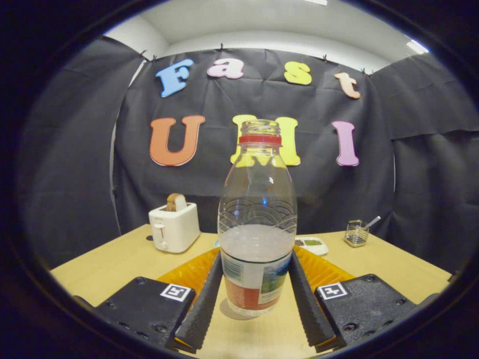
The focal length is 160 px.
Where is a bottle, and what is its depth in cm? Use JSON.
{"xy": [257, 205], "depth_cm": 9.7}
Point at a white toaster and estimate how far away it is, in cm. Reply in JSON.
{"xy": [175, 225], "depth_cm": 46.0}
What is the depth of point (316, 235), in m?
0.668
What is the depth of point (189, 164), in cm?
74.0
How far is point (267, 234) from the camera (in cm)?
9.7
